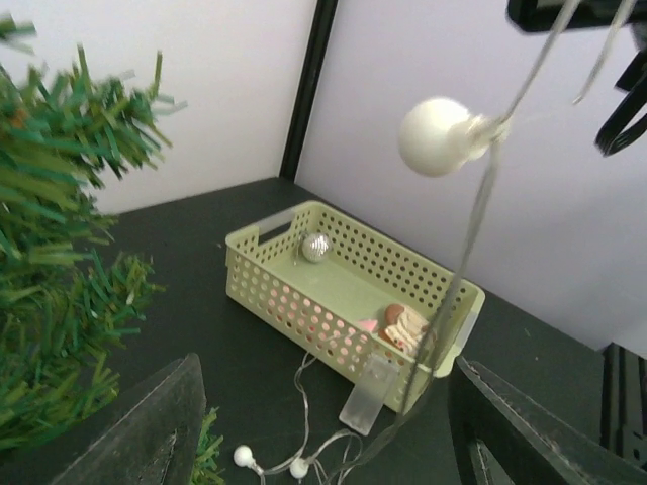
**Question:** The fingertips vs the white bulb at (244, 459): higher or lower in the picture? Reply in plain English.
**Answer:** In the picture, the fingertips appear higher than the white bulb at (244, 459).

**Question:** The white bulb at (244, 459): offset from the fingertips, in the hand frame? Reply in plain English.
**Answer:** 0.074 meters left, 0.244 meters down and 0.155 meters forward to get there.

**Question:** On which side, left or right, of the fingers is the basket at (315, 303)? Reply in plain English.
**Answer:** Left!

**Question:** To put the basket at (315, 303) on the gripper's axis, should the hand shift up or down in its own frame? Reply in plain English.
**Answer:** In the end effector's frame, the vertical direction toward the basket at (315, 303) is down.

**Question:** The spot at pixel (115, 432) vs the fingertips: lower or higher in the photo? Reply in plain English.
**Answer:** In the photo, the spot at pixel (115, 432) appears lower than the fingertips.

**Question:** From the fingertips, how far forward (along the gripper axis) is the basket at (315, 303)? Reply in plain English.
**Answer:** Approximately 0.290 meters.

